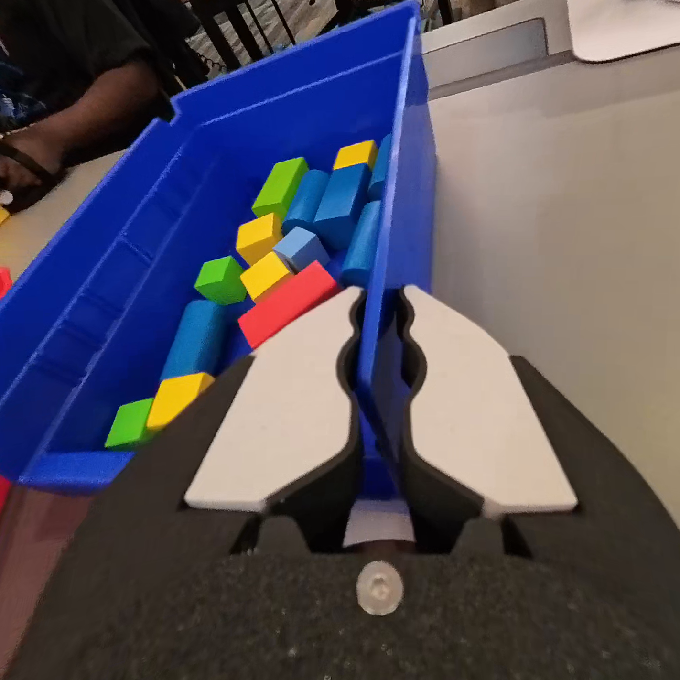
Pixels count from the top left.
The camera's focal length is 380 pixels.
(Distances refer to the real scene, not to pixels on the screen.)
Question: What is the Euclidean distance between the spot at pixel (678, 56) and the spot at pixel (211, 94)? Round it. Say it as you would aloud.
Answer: Thirty-six centimetres.

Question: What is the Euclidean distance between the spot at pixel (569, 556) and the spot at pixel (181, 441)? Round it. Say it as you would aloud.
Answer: Seven centimetres.

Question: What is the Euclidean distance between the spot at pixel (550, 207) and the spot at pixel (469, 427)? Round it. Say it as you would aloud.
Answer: Twenty-one centimetres.

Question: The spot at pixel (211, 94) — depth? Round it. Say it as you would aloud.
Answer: Thirty-one centimetres.

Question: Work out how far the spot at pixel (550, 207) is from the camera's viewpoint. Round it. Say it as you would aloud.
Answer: Twenty-three centimetres.

